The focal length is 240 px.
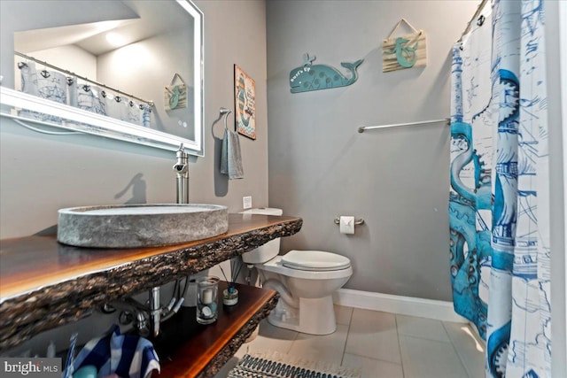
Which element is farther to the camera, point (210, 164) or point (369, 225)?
point (369, 225)

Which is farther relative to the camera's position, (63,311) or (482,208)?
(482,208)

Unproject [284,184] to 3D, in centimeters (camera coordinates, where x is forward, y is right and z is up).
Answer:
(217, 1, 4)

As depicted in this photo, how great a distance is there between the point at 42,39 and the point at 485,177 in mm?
1767

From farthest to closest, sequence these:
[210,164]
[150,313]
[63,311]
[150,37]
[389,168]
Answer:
1. [389,168]
2. [210,164]
3. [150,37]
4. [150,313]
5. [63,311]

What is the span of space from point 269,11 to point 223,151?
5.22 ft

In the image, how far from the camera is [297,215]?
2150 mm

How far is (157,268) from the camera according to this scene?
1.60ft

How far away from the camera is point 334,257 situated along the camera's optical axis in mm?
1753

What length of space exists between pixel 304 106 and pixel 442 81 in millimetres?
1039

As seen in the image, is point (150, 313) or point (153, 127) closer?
point (150, 313)

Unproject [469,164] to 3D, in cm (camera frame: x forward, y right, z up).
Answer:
(144, 110, 15)

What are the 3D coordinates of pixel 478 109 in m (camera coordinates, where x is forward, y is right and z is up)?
(1.30, 1.04, 0.43)

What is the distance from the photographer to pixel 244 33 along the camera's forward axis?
1.83m

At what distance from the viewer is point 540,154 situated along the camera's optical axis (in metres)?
0.70

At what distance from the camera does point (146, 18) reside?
3.36ft

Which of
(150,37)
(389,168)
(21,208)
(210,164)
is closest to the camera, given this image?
(21,208)

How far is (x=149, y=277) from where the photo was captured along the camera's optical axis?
47 cm

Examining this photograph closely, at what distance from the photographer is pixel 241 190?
5.73 feet

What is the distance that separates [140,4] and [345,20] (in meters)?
1.62

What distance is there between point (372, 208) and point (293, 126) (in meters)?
0.97

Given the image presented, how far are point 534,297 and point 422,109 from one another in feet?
4.82

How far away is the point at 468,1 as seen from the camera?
1693mm
